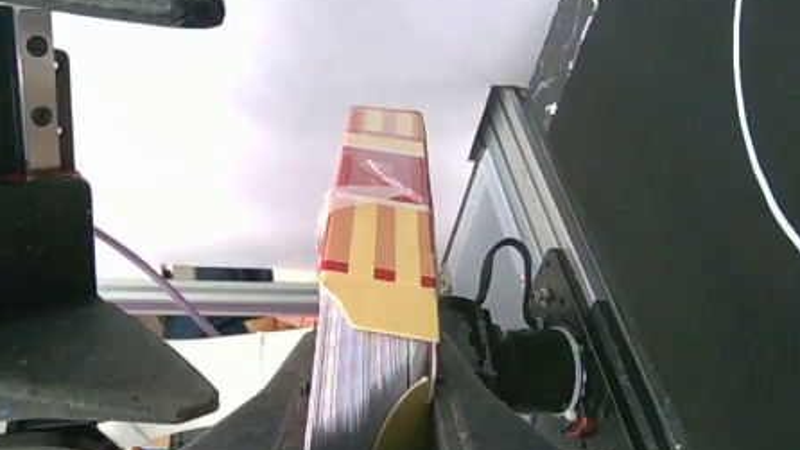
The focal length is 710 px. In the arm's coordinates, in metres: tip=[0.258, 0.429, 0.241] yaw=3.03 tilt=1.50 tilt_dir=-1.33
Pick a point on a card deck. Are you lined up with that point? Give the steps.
Card deck: at (377, 255)
Spot straight below the gripper: right of the picture
Gap right in the picture ≈ 0.028 m (measured in the arm's xy plane; from this camera angle, the point appears left of the landing spot)
Gap up in the picture ≈ 0.010 m
Picture right, in the arm's axes = (cos(yaw), sin(yaw)) = (cos(3.03), sin(3.03)) = (-0.994, 0.111)
Picture up, in the arm's axes = (-sin(yaw), cos(yaw)) = (-0.111, -0.994)
Move = gap right * picture right + gap up * picture up = 0.028 * (-0.994, 0.111) + 0.010 * (-0.111, -0.994) = (-0.029, -0.007) m
New position = tip + move = (0.258, 0.429) + (-0.029, -0.007) = (0.229, 0.422) m
Length of the move = sqrt((-0.029)^2 + (-0.007)^2) = 0.030 m
Lined up (within 0.02 m)? 0.030 >= 0.02, so no
